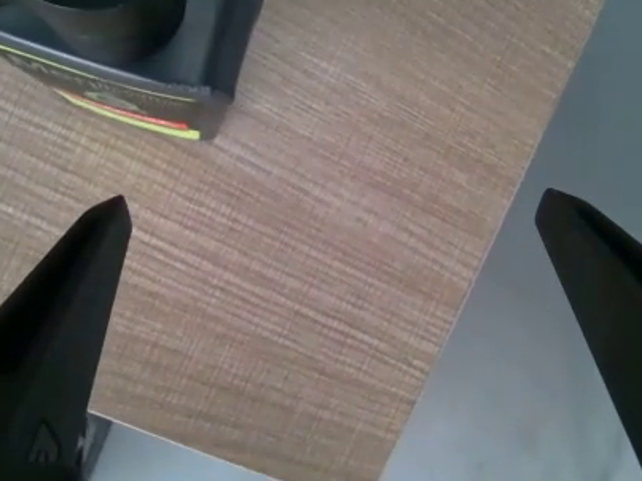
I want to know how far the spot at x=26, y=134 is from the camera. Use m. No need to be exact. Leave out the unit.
0.20

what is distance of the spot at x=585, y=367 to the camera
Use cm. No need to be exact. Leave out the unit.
118

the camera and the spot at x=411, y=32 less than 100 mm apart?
no

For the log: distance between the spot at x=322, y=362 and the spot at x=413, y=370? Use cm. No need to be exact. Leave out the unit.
5

